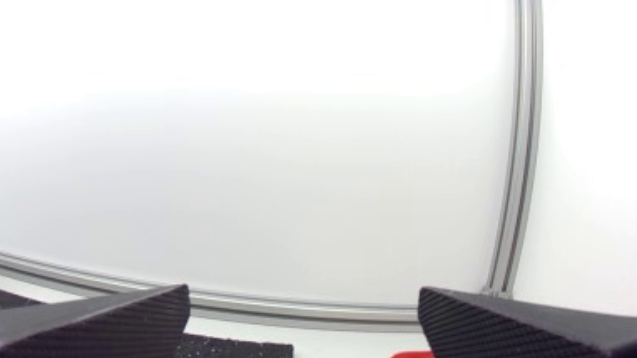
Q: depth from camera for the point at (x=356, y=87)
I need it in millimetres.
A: ~617 millimetres
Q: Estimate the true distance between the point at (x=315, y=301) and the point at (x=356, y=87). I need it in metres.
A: ~0.372 metres
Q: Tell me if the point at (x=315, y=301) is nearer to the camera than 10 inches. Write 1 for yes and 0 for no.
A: 0
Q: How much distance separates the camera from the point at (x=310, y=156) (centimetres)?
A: ~62.7 centimetres
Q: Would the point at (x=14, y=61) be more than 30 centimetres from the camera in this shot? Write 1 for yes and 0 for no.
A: 1
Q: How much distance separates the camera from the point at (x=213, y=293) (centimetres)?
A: ~62.1 centimetres
